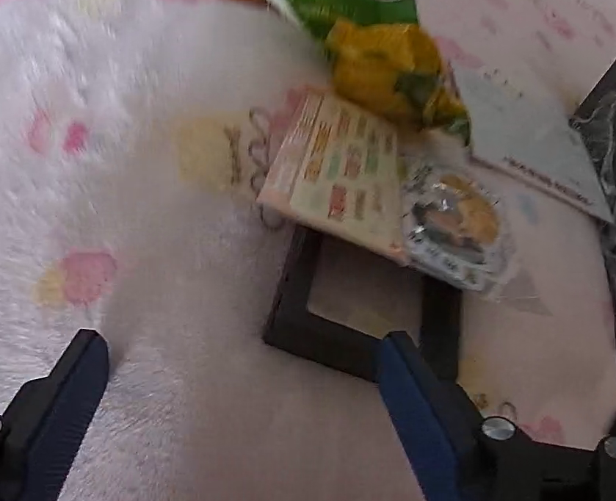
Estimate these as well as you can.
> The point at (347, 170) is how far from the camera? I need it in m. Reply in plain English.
The camera sees the point at (347, 170) at a depth of 0.181 m.
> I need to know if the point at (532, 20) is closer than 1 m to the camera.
Yes
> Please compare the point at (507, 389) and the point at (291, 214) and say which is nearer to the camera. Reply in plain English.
Between the point at (507, 389) and the point at (291, 214), the one that comes first in depth is the point at (291, 214).
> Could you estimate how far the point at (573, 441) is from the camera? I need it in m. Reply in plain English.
The estimated depth of the point at (573, 441) from the camera is 0.182 m.
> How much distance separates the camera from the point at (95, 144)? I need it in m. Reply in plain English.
The photo places the point at (95, 144) at a depth of 0.148 m.
